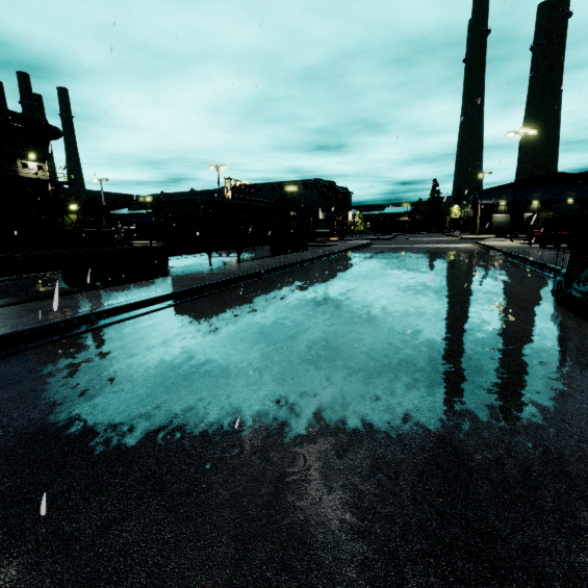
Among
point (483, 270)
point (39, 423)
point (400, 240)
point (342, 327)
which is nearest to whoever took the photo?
point (39, 423)

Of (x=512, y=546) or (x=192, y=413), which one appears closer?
(x=512, y=546)

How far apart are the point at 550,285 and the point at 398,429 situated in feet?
33.7

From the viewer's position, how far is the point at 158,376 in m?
4.63

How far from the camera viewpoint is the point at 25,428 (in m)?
3.48

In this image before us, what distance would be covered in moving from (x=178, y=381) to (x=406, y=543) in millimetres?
3308

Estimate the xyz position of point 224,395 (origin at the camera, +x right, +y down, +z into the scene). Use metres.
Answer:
(-0.83, 1.23, 4.00)

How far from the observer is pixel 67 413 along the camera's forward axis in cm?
374

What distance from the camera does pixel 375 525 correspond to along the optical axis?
2.18 meters

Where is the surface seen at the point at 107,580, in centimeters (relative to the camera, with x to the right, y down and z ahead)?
(-106, 163, 191)

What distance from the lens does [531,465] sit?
265 centimetres

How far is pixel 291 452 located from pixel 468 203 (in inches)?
3281

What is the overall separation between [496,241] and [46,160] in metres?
51.0

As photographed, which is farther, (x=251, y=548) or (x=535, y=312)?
(x=535, y=312)

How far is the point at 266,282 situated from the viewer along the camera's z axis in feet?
42.1

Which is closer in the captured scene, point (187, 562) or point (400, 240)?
point (187, 562)

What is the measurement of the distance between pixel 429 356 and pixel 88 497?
4.40m

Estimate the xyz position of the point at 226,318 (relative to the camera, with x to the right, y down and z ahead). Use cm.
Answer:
(-153, 58, 759)

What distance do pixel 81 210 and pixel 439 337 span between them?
39915 mm

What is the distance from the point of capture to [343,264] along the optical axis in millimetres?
18406

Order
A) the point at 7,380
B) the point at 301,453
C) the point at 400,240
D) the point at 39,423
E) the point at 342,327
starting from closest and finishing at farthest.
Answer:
the point at 301,453
the point at 39,423
the point at 7,380
the point at 342,327
the point at 400,240

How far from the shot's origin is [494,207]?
60179 mm

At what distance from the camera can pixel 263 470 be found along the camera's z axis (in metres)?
2.72
